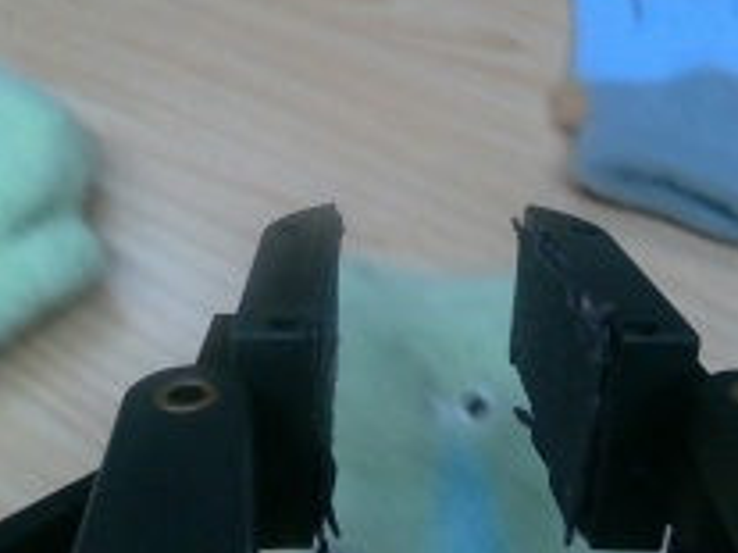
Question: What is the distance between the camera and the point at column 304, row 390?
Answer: 7.5 centimetres

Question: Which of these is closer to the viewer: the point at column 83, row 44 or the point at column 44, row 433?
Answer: The point at column 44, row 433

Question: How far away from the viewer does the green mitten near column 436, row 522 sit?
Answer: 14.6 centimetres

